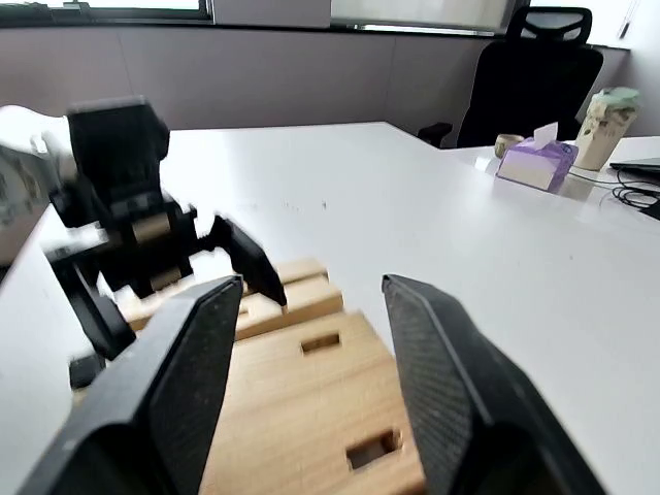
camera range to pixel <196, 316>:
71 mm
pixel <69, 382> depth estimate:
225 mm
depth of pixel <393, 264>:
381 mm
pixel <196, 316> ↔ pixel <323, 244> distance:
342 mm
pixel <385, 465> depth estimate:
181 mm
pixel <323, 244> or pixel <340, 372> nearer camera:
Pixel <340, 372>
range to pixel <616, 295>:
346 mm
